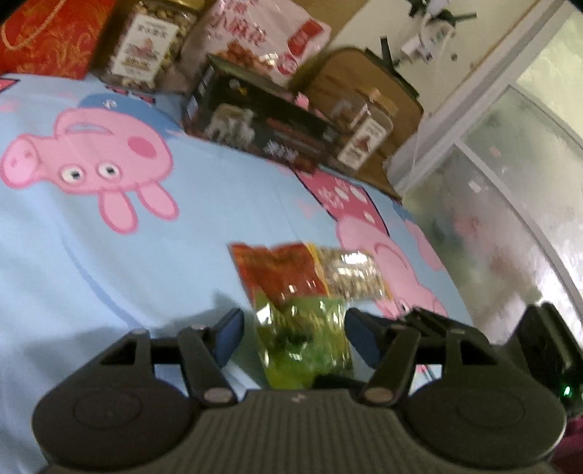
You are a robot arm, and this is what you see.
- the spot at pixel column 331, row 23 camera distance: 378 mm
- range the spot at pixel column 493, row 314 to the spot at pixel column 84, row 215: 748 mm
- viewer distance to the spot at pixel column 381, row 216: 463 mm
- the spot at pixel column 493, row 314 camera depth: 524 mm
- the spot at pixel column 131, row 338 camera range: 80 mm
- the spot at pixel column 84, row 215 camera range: 128 mm
